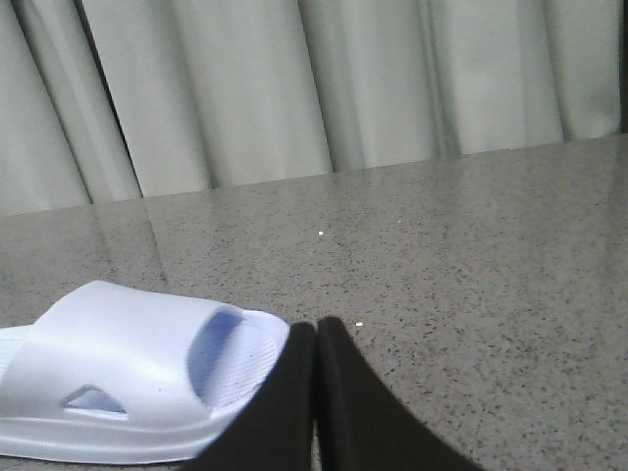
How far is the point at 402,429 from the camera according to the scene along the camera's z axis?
0.229 feet

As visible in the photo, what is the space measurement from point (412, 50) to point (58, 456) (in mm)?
528

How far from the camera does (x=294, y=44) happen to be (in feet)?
1.904

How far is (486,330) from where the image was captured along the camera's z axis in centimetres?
27.6

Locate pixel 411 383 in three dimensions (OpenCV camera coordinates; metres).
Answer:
(0.048, 0.080, 0.245)

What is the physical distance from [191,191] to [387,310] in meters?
0.421

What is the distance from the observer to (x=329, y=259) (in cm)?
39.3

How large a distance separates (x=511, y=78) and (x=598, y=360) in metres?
0.422

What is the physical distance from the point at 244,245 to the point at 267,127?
0.228 metres

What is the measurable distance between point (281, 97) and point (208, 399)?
44.8 cm

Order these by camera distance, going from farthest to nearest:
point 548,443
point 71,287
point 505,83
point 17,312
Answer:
point 505,83, point 71,287, point 17,312, point 548,443

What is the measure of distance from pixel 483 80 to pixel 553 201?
0.705 feet

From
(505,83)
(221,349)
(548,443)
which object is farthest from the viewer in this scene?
(505,83)

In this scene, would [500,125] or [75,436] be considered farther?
[500,125]

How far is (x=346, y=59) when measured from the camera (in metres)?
0.596

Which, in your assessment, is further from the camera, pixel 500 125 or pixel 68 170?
pixel 68 170

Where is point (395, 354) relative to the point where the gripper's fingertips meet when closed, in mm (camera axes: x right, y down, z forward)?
(43, 40, 151)

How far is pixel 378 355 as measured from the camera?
10.62 inches

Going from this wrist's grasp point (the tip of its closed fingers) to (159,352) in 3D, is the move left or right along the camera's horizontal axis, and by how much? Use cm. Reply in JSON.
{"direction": "left", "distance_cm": 7.5}

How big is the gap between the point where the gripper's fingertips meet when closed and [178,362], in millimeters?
128

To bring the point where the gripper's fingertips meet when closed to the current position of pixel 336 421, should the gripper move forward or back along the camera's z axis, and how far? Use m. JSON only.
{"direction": "back", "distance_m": 0.044}

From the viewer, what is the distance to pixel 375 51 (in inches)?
22.65

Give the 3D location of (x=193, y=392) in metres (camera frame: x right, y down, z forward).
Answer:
(-0.055, 0.074, 0.215)

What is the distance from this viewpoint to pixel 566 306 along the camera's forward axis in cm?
28.5

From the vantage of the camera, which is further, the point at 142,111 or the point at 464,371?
the point at 142,111

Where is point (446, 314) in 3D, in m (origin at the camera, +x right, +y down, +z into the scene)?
(0.079, 0.055, 0.295)

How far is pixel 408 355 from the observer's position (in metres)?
0.266
